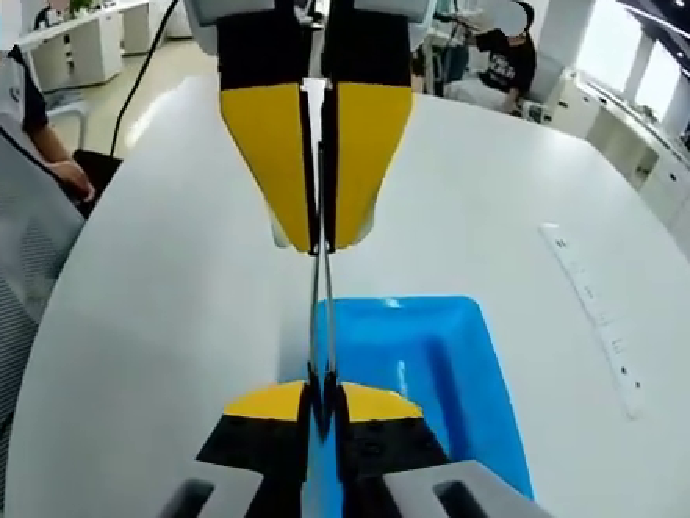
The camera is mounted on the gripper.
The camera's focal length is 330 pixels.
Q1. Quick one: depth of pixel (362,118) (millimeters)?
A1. It's about 81 mm away.

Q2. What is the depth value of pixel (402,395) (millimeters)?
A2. Its depth is about 229 mm.

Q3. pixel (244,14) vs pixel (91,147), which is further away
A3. It would be pixel (91,147).

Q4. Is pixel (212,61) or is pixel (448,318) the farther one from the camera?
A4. Pixel (212,61) is deeper.

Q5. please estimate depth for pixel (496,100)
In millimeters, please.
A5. About 1734 mm.

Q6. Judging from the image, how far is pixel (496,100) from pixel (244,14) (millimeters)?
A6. Around 2133 mm, point to point.

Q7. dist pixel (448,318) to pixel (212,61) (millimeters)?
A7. About 3567 mm apart.

